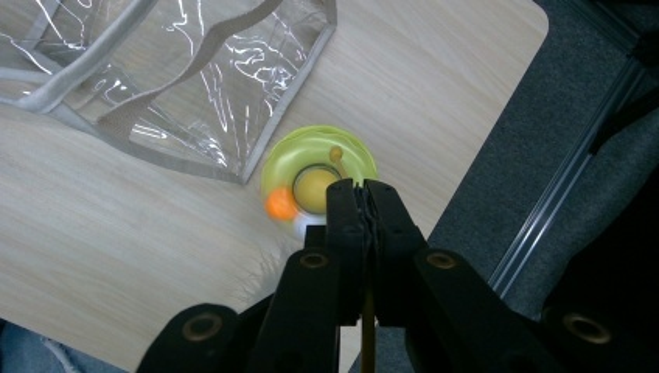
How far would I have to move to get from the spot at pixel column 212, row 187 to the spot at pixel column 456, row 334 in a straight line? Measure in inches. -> 13.7 inches
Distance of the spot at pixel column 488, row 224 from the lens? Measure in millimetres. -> 1118 millimetres
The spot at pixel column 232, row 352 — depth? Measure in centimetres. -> 5.4 centimetres
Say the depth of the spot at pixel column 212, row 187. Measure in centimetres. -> 36.6 centimetres
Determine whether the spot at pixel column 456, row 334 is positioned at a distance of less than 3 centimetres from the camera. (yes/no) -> no
